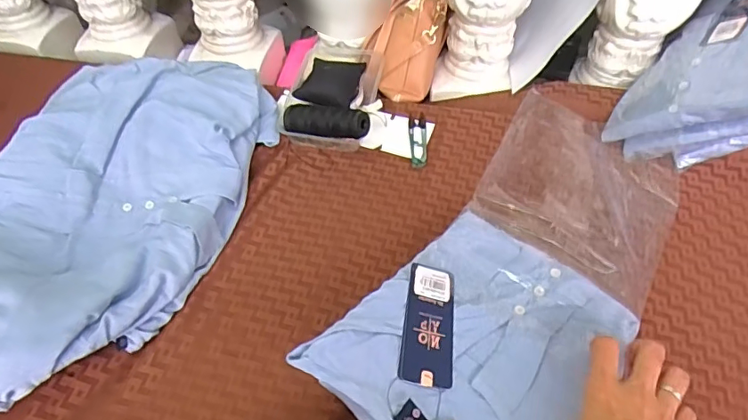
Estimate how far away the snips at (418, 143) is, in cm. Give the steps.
Edges: (419, 115), (422, 167)
Real span ~ 7.1 cm
Span in pixels = sqrt((422 - 419)**2 + (167 - 115)**2) = 52 px
Focal length ~ 520 px
Distance from the camera = focal length * real span / span in pixels = 520 * 7.1 / 52 = 71.0 cm
